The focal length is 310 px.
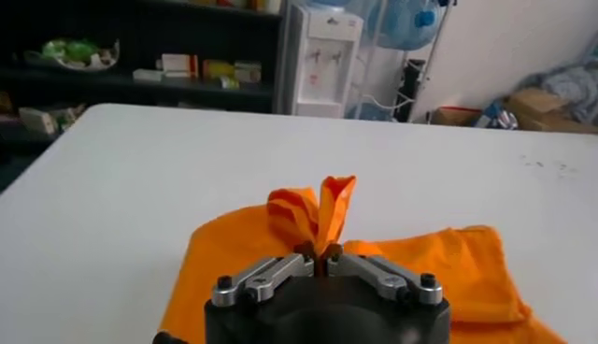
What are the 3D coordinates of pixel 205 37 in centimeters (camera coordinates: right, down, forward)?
(-52.6, -74.4, 166.1)

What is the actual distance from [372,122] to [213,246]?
482 mm

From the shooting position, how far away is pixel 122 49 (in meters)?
1.63

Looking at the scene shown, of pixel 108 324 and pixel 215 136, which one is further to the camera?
pixel 215 136

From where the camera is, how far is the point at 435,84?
211.6cm

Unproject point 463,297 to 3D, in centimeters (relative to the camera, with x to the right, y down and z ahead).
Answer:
(16.1, 12.2, 30.2)

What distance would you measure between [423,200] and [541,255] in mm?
158

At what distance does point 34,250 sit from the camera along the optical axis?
0.991 feet

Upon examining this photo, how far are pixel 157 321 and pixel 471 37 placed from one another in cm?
231.2

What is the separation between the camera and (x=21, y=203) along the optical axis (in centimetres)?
34.9

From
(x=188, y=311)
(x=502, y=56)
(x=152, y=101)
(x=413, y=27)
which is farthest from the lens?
(x=502, y=56)

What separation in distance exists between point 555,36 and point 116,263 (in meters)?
2.75

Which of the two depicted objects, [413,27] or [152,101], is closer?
[413,27]

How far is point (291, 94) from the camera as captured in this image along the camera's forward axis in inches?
63.08

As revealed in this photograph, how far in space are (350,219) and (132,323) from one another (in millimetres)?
263

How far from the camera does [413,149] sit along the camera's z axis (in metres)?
0.59

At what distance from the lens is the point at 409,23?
1.42 meters

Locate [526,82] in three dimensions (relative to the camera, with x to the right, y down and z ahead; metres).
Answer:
(1.641, -0.671, 2.216)

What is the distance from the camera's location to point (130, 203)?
14.67 inches

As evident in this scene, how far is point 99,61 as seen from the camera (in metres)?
1.44

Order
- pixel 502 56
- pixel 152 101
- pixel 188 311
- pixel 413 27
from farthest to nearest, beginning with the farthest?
pixel 502 56 > pixel 152 101 > pixel 413 27 > pixel 188 311

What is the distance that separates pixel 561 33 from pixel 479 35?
1.947ft

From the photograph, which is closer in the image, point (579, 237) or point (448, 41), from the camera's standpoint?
point (579, 237)
